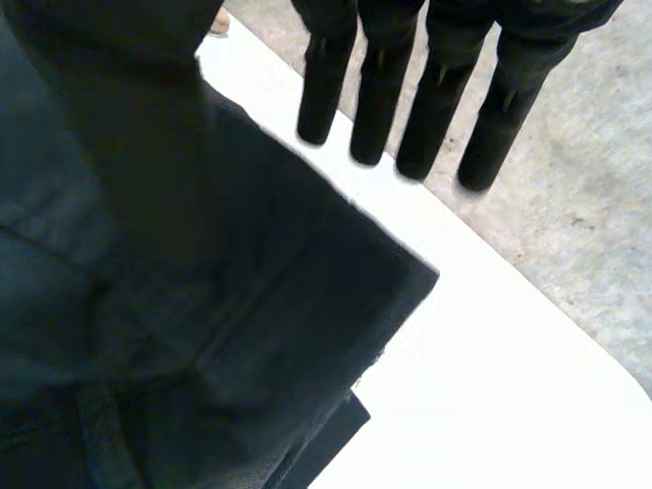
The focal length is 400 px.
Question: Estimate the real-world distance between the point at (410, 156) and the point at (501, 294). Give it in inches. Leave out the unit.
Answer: 16.4

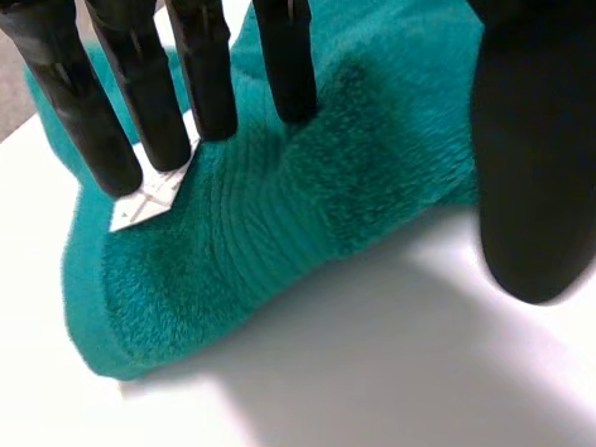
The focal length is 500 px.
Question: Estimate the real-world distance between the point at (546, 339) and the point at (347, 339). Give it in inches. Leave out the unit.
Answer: 2.4

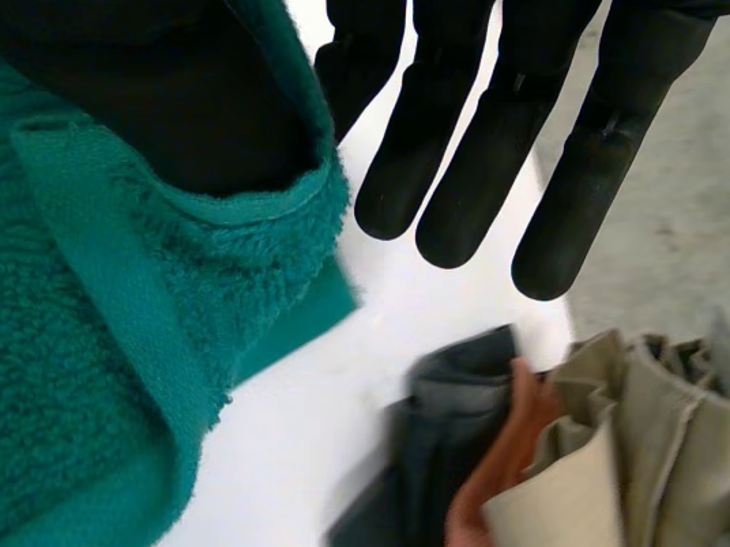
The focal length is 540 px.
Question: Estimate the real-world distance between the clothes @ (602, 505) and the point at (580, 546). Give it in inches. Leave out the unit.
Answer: 0.6

